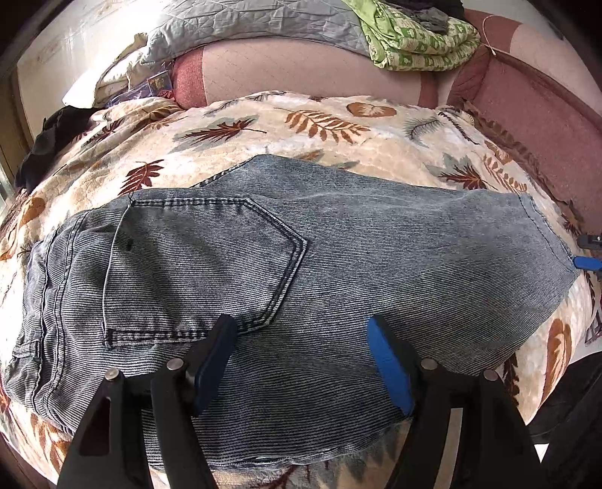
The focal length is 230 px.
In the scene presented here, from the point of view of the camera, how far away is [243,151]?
0.858 feet

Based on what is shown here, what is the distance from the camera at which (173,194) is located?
0.161m

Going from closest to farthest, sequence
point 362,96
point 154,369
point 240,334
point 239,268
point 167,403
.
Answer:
point 167,403, point 154,369, point 240,334, point 239,268, point 362,96

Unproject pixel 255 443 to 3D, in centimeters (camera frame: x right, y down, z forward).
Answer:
(-1.9, 8.0, 7.5)

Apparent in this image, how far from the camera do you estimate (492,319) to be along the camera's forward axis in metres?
0.122

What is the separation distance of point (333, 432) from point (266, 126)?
377mm

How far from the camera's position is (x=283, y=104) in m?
0.390

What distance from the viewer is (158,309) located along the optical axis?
0.108 metres

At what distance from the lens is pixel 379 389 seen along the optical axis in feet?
0.317

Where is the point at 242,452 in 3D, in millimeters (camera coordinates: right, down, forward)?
(-25, 85, 72)

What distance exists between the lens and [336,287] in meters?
0.138

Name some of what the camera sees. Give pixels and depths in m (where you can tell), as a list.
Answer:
- back pocket (211, 263): 0.135 m
- plush leaf-print blanket (338, 124): 0.315 m
- dark garment (49, 143)
- pink headboard (301, 71): 0.447 m
- jeans (301, 263): 0.146 m
- green patterned quilt (414, 41)

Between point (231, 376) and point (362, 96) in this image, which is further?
point (362, 96)

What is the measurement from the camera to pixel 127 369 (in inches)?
3.25

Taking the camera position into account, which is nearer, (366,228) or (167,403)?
(167,403)

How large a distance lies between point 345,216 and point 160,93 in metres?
0.630

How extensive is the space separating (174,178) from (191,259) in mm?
155

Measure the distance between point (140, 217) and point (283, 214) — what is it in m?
0.108
